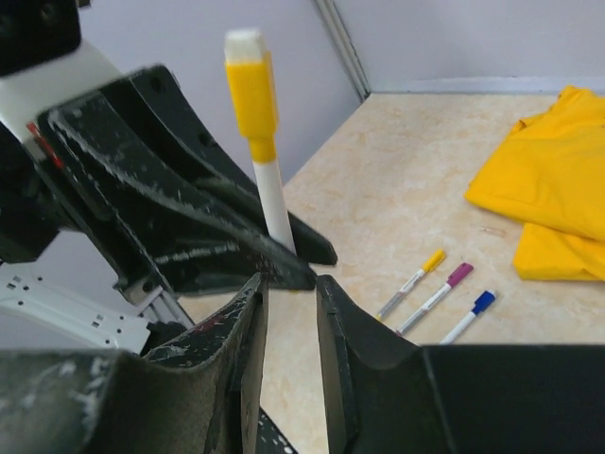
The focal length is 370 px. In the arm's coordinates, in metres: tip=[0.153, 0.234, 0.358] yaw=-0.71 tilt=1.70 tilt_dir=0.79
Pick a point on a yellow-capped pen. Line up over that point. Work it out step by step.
Yellow-capped pen: pixel (249, 68)
Going straight down, the gripper lands at: (293, 280)
Error right in the picture ≈ 0.025 m (as if seen from straight overhead; perspective puts the point's pixel left of the landing spot)
Error up in the picture ≈ 0.015 m
Picture right, in the arm's axes = (cos(yaw), sin(yaw)) = (cos(-0.71), sin(-0.71)) = (0.758, -0.652)
Picture up, in the arm's axes = (-sin(yaw), cos(yaw)) = (0.652, 0.758)
Move = error right × picture right + error up × picture up = 0.025 × (0.758, -0.652) + 0.015 × (0.652, 0.758) = (0.029, -0.005) m
Goal = tip + move = (0.153, 0.234) + (0.029, -0.005) = (0.182, 0.229) m
Length of the move = √(0.029² + (-0.005)²) = 0.029 m
Lined up before the move (within 0.02 m)? 0.029 ≥ 0.02, so no
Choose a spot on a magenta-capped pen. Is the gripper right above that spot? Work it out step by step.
Magenta-capped pen: pixel (465, 269)
Going straight down, the gripper lands at: (293, 280)
Error right in the picture ≈ 0.080 m
Error up in the picture ≈ 0.237 m
Picture right, in the arm's axes = (cos(yaw), sin(yaw)) = (cos(-0.71), sin(-0.71)) = (0.758, -0.652)
Picture up, in the arm's axes = (-sin(yaw), cos(yaw)) = (0.652, 0.758)
Move = error right × picture right + error up × picture up = 0.080 × (0.758, -0.652) + 0.237 × (0.652, 0.758) = (0.215, 0.127) m
Goal = tip + move = (0.153, 0.234) + (0.215, 0.127) = (0.368, 0.361) m
Length of the move = √(0.215² + 0.127²) = 0.250 m
Lined up (within 0.02 m)? 0.250 ≥ 0.02, so no
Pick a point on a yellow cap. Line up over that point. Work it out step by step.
Yellow cap: pixel (438, 257)
Going straight down, the gripper lands at: (293, 280)
Error right in the picture ≈ 0.052 m
Error up in the picture ≈ 0.272 m
Picture right, in the arm's axes = (cos(yaw), sin(yaw)) = (cos(-0.71), sin(-0.71)) = (0.758, -0.652)
Picture up, in the arm's axes = (-sin(yaw), cos(yaw)) = (0.652, 0.758)
Move = error right × picture right + error up × picture up = 0.052 × (0.758, -0.652) + 0.272 × (0.652, 0.758) = (0.217, 0.172) m
Goal = tip + move = (0.153, 0.234) + (0.217, 0.172) = (0.370, 0.406) m
Length of the move = √(0.217² + 0.172²) = 0.277 m
Lined up before the move (within 0.02 m)? 0.277 ≥ 0.02, so no
